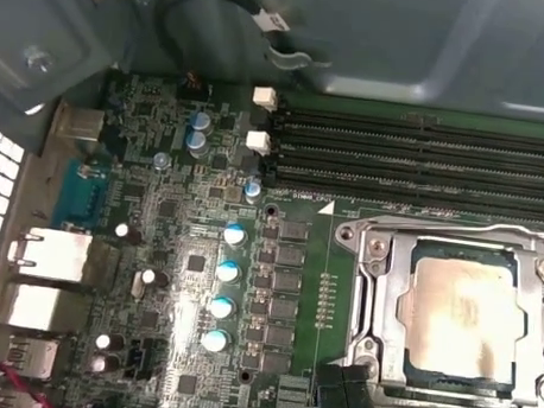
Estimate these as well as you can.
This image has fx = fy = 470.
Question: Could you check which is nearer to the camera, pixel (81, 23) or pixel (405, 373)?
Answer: Pixel (81, 23).

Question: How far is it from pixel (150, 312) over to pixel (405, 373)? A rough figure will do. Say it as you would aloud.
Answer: Four inches.

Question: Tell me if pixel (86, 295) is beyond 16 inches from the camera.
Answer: No.

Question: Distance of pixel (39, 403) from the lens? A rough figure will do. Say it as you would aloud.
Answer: Seven inches.

